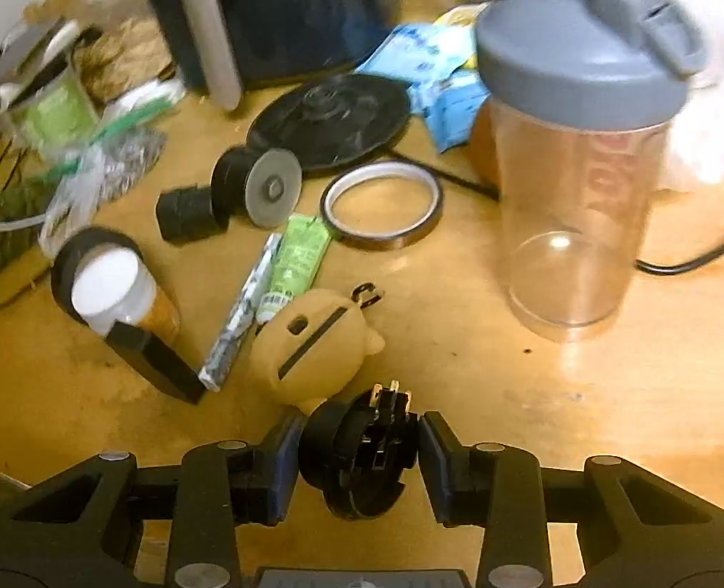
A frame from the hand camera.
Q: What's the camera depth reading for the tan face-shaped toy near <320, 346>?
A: ~11 inches.
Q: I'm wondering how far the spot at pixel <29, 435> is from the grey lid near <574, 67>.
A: ~15 inches.
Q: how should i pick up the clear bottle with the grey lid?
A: grip it gently around the body and keep it upright so you don't squash it or spill anything inside.
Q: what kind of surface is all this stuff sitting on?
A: it's all on a cluttered wooden tabletop.
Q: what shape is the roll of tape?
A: a round, hollow ring
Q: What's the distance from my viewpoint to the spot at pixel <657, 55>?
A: ~6 inches.
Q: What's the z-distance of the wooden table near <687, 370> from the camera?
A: ~10 inches.
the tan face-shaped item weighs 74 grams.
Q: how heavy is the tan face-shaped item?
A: 74 grams
